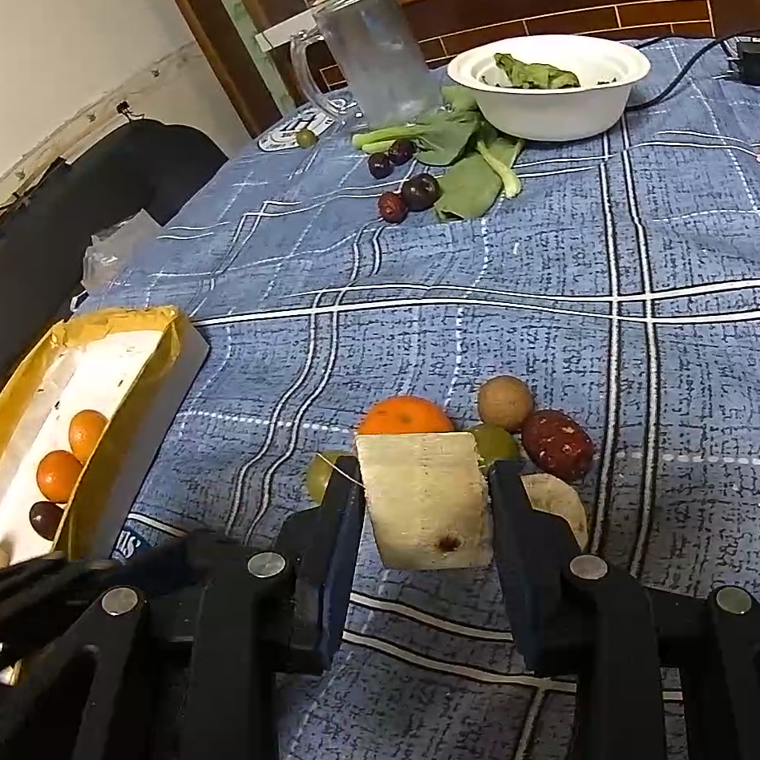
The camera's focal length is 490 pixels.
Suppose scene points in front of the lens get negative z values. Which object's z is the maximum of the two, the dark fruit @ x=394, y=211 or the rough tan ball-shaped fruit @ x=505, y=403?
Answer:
The rough tan ball-shaped fruit.
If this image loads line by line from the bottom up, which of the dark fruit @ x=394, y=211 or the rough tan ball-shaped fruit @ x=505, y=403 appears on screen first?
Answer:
The rough tan ball-shaped fruit.
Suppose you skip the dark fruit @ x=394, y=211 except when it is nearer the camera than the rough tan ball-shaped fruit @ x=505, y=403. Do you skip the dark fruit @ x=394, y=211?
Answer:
Yes.
